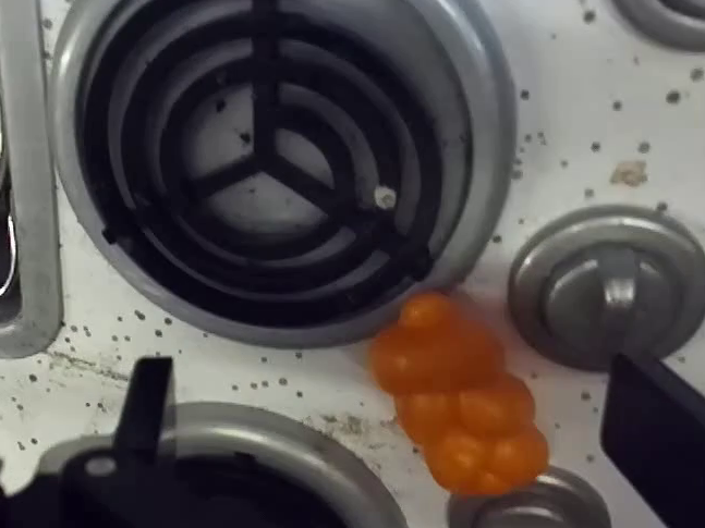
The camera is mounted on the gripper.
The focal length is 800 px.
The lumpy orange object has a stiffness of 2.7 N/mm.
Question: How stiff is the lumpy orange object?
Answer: 2.7 N/mm

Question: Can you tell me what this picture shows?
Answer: A close view from above of a speckled white stove-like surface with a black ringed grate, grey knobs and a lumpy orange object, with black gripper parts at the lower edges.

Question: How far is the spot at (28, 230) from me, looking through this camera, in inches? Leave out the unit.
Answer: 10.4

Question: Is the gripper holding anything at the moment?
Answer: No, the gripper doesn't appear to be holding anything.

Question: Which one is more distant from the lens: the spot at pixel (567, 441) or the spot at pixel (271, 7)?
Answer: spot at pixel (567, 441)

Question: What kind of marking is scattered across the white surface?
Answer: Small dark speckles

